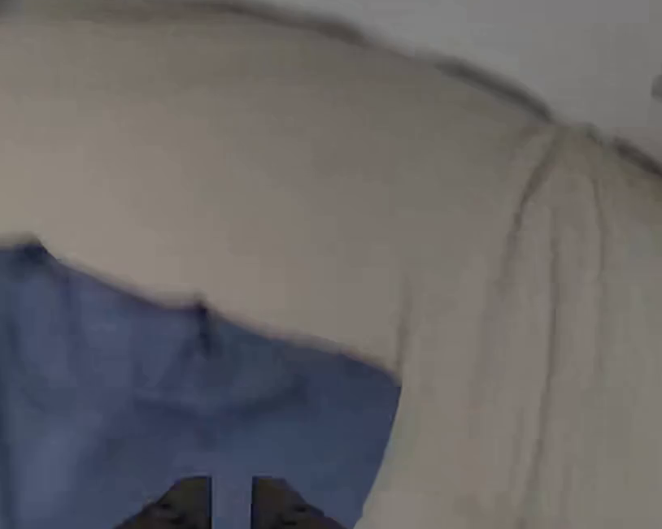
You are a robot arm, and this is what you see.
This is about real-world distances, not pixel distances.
- What is the Euclidean distance between point <381, 263> and point <413, 477>? No need to be exact.
- Around 20 cm
- Estimate the camera's range to point <122, 466>. No need to be exact.
- Around 23 cm
- Estimate the real-world distance between point <122, 466> and point <502, 519>. No need to be exact.
- Around 26 cm
- At what distance from the camera does point <502, 519> appear? No need to be exact.
- Around 28 cm
- Now find how far point <477, 171> is from point <57, 476>. No need to be exact.
- Around 63 cm
- What depth does the camera see point <57, 476> at? No need to be exact.
- Around 21 cm
